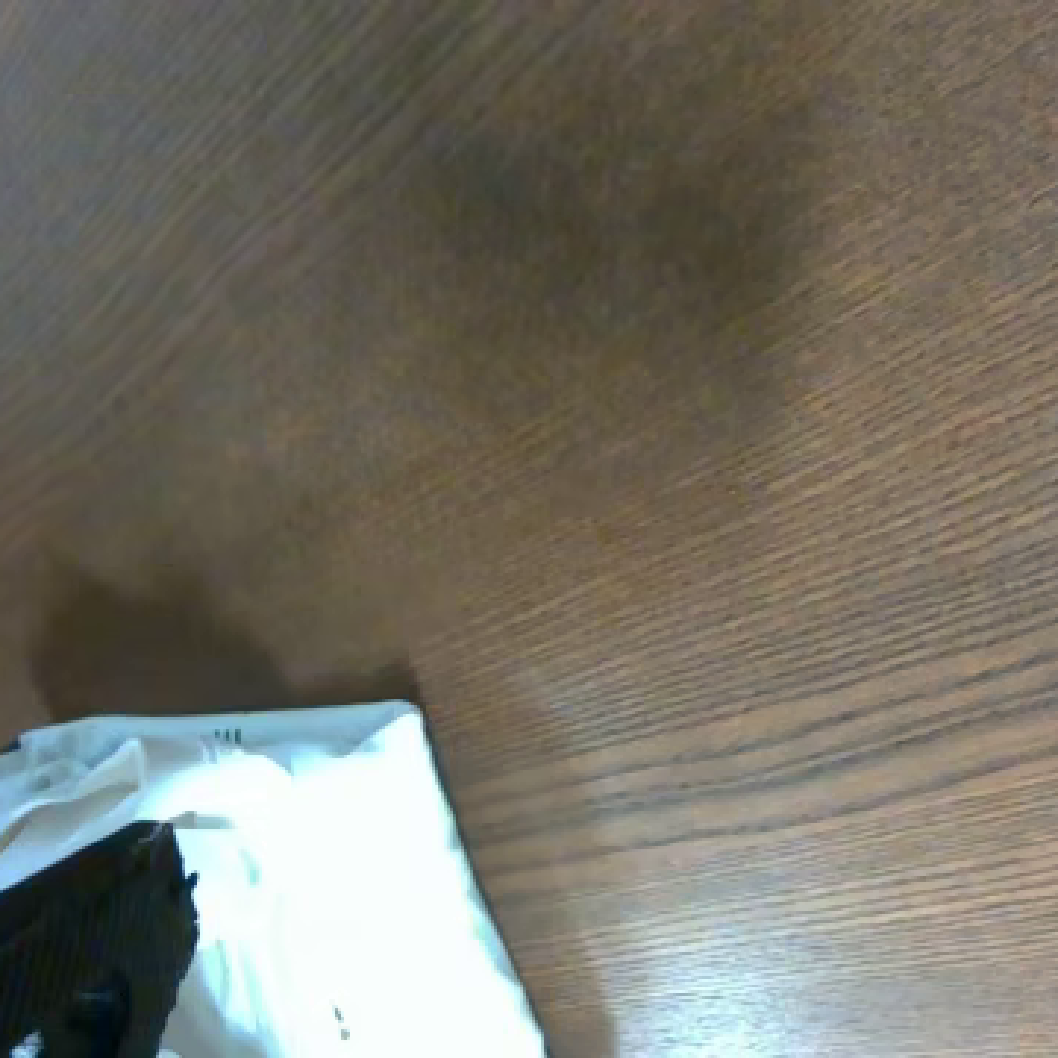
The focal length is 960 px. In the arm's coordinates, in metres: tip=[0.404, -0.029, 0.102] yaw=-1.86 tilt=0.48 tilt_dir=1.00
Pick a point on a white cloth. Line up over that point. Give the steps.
White cloth: pixel (354, 965)
Where the gripper would land: (886, 554)
Error right in the image ≈ -0.138 m
Error up in the image ≈ -0.142 m
Image right, in the arm's axes = (cos(yaw), sin(yaw)) = (cos(-1.86), sin(-1.86)) = (-0.285, -0.958)
Image up, in the arm's axes = (-sin(yaw), cos(yaw)) = (0.958, -0.285)
Move = error right * image right + error up * image up = -0.138 * (-0.285, -0.958) + (-0.142) * (0.958, -0.285) = (-0.097, 0.173) m
Target = tip + move = (0.404, -0.029) + (-0.097, 0.173) = (0.307, 0.144) m
Length of the move = sqrt((-0.097)^2 + 0.173^2) = 0.198 m
Lined up to begin with (within 0.02 m)? 0.198 >= 0.02, so no
